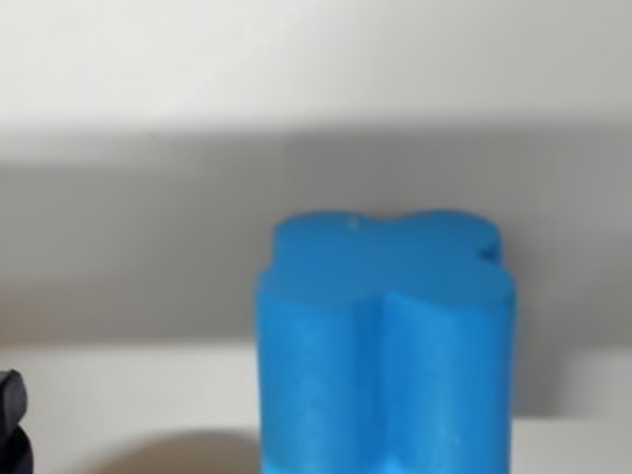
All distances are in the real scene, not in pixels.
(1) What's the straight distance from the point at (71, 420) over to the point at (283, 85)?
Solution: about 0.073 meters
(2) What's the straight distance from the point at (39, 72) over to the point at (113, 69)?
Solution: about 0.012 meters
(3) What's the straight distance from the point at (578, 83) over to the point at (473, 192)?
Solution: about 0.025 meters
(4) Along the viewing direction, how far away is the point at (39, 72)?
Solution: about 0.145 meters
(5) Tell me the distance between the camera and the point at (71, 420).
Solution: about 0.168 meters
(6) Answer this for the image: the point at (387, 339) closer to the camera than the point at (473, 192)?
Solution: yes
